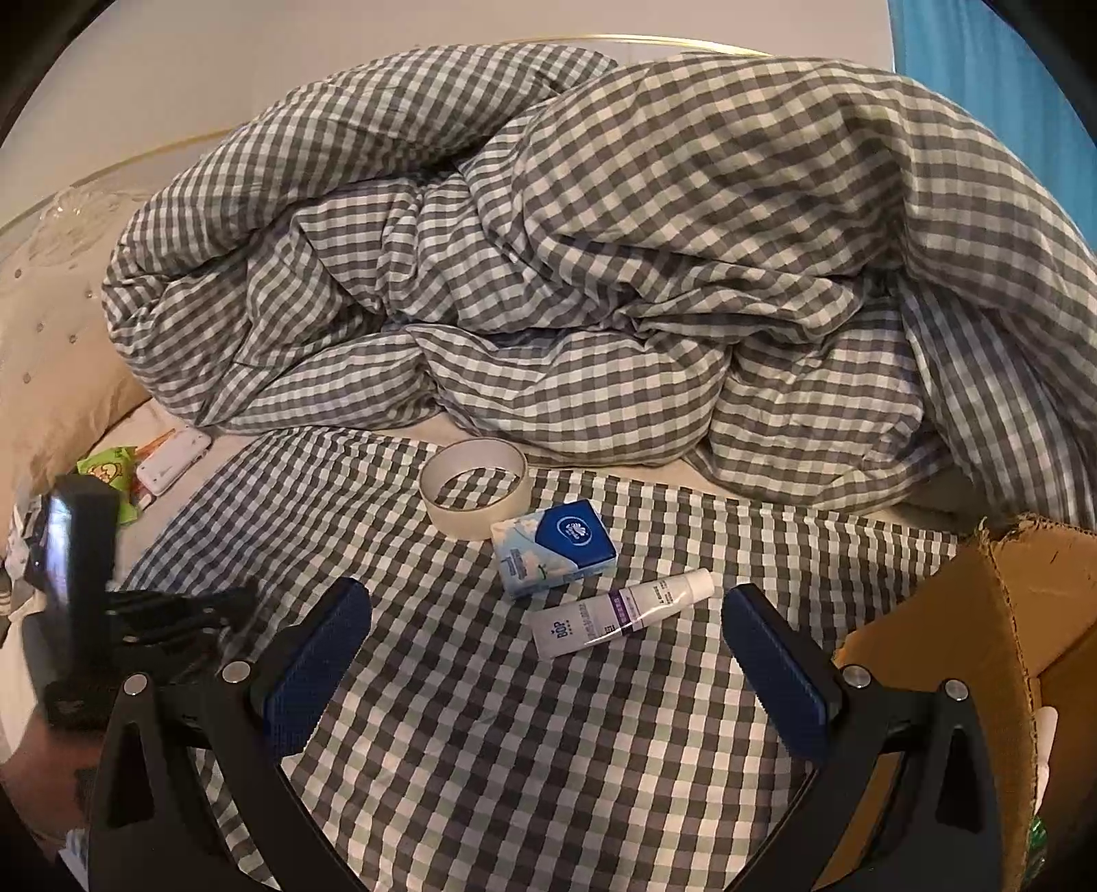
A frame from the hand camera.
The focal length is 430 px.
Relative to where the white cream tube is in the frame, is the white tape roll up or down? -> up
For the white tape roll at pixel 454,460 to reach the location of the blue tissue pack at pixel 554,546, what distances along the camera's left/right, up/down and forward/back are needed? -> right: 8.0 centimetres, down: 5.5 centimetres and back: 7.4 centimetres
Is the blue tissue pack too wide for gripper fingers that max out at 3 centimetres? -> yes
